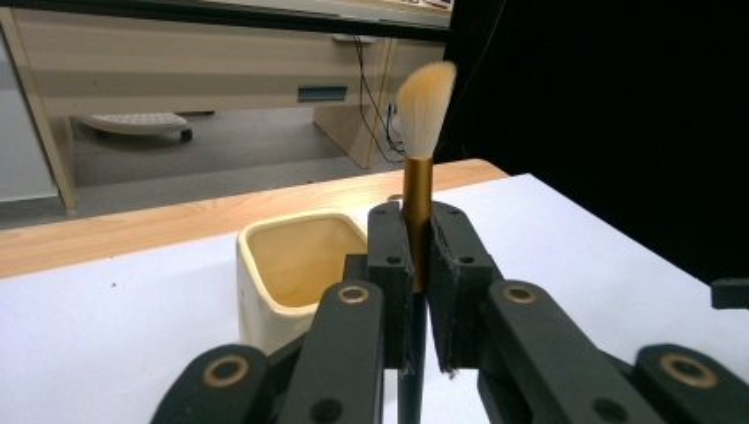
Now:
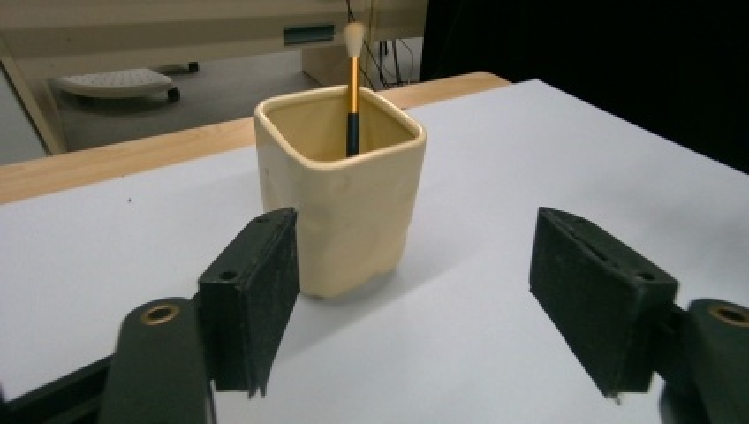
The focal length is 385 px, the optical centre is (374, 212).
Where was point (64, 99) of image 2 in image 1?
[81, 131]
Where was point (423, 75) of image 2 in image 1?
hidden
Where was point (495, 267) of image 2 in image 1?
[463, 390]
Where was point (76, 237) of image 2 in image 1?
[53, 324]
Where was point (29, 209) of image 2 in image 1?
[13, 288]
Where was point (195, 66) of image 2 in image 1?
[211, 113]
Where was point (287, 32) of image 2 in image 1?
[301, 90]
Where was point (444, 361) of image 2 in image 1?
out of view
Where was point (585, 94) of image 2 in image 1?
[583, 175]
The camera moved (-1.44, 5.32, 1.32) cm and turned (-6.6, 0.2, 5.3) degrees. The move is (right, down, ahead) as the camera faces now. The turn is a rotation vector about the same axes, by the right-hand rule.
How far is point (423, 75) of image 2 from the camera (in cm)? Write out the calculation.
Match in image 1: hidden, so can't triangulate
Estimated depth ≈ 153.3 cm
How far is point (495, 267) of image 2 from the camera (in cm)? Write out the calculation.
Match in image 1: (463, 390)
Lens distortion: small
Without the rotation = (463, 390) rotated by (6.6, -0.2, -5.3) degrees = (471, 330)
Disparity in y = 330 - 267 = 63 px
Pixels from centre = 330 - 212 = 118 px
Depth = (focal length * move down - pixels from centre * move ahead) / disparity = (385 * 5.32 - 118 * 1.32) / 63 = (2048.2 - 155.76) / 63 = 1892.44 / 63 = 30.0 cm
